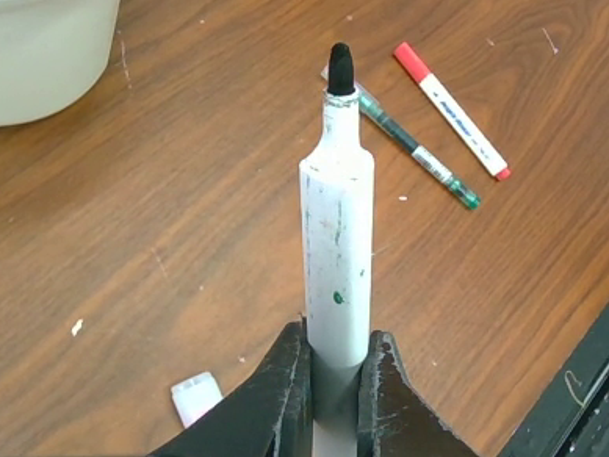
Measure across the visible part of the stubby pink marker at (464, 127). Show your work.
Physical span ~ 12.1 cm
Endpoints: (399, 48), (505, 177)
Apparent span = sqrt((505 - 399)**2 + (177 - 48)**2) = 167 px
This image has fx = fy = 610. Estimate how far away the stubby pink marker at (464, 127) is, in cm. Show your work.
Depth = focal length * physical span / apparent span = 610 * 12.1 / 167 = 44.2 cm
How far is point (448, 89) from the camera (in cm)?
45.5
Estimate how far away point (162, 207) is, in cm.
35.1
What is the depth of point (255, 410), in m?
0.092
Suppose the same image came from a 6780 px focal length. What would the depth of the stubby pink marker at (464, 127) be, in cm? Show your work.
Depth = focal length * physical span / apparent span = 6780 * 12.1 / 167 = 491.2 cm
